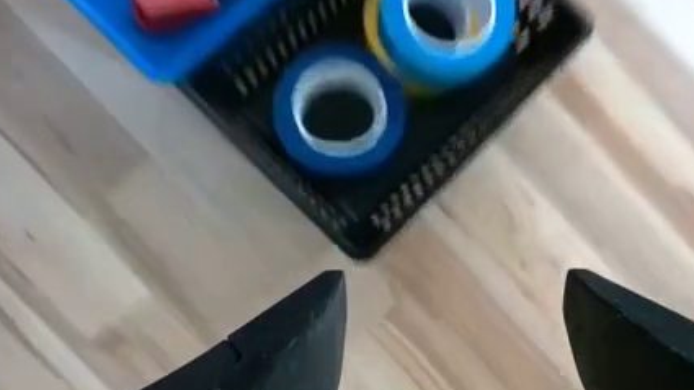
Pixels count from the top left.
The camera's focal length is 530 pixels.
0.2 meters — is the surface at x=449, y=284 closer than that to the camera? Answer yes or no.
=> no
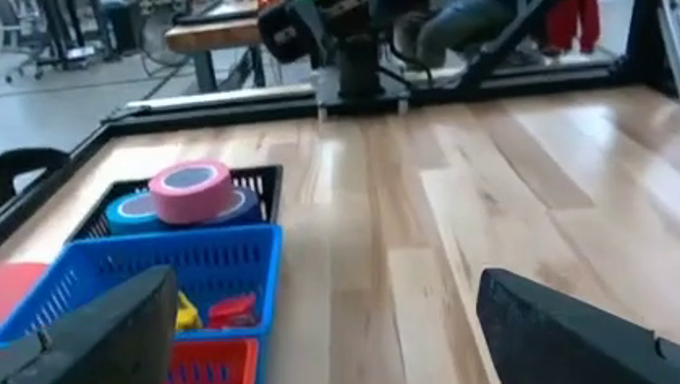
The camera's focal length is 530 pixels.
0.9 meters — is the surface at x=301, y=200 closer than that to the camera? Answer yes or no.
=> yes
